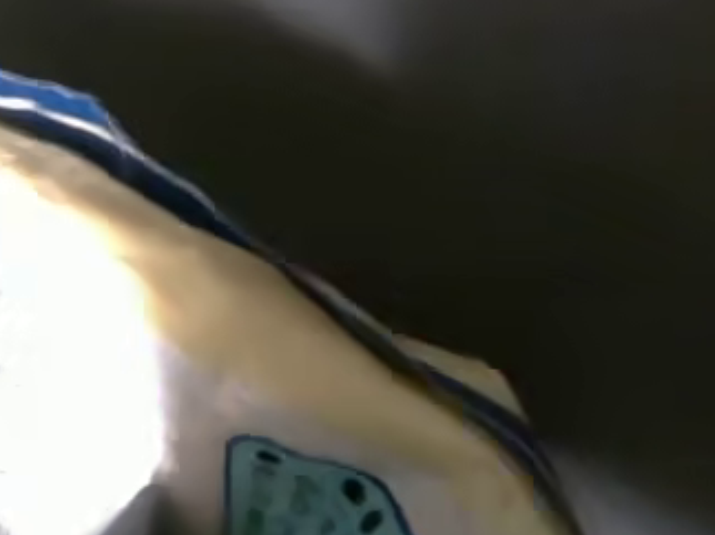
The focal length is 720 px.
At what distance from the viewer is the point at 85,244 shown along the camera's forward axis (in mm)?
74

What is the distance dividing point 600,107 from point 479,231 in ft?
0.067

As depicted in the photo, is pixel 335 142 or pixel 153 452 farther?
pixel 335 142

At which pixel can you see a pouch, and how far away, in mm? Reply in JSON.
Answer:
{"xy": [96, 425], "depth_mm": 76}

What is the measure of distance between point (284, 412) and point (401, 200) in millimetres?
37

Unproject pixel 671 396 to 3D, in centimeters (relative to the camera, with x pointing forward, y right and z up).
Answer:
(9.6, 3.9, -1.6)

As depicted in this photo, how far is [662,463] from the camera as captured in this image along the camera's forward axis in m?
0.097

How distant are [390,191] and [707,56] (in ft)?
0.128

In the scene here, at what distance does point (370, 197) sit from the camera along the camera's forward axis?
9.9 cm

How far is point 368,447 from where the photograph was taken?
0.241 feet

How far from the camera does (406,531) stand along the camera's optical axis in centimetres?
7.2

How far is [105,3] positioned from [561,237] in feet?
0.233

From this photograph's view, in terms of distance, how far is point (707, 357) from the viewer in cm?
9.4

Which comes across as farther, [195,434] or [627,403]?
[627,403]

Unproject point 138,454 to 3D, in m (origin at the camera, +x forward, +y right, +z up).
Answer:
(0.075, -0.024, -0.020)

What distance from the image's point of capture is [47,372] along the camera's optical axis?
0.076 m

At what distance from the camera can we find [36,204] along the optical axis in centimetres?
7.4
